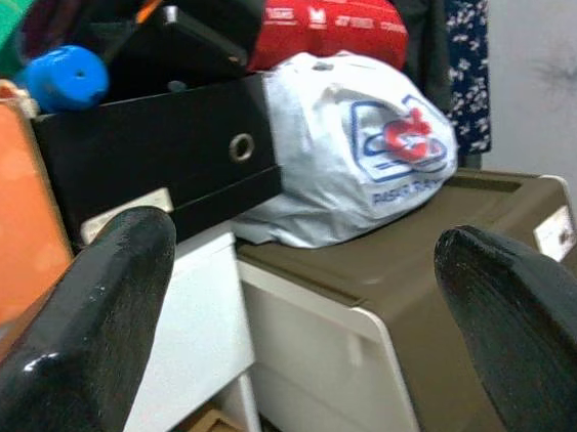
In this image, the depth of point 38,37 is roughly 13 inches.
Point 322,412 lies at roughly 16 inches from the camera.
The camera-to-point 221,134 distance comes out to 14 inches.
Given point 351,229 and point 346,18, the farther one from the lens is point 346,18.
